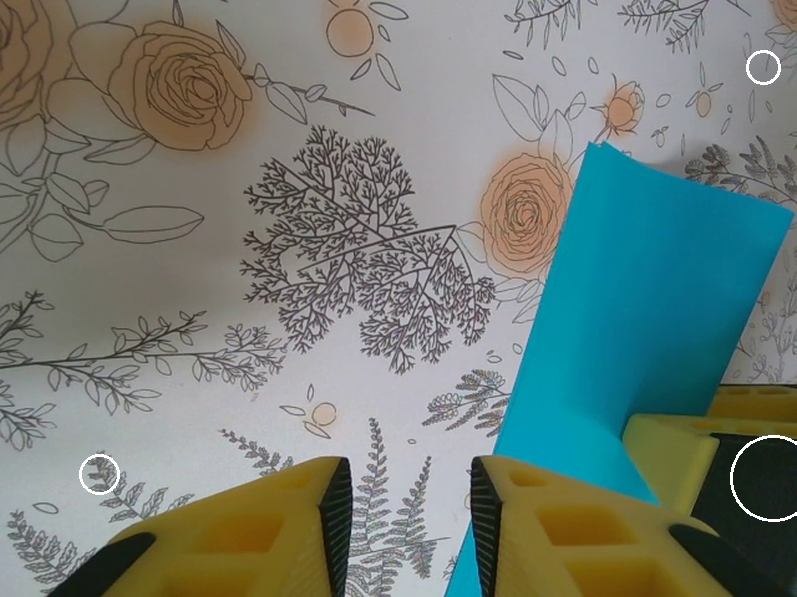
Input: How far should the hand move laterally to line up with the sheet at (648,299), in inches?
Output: Right 4 inches.
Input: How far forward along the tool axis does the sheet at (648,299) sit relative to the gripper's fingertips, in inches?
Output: 4 inches.
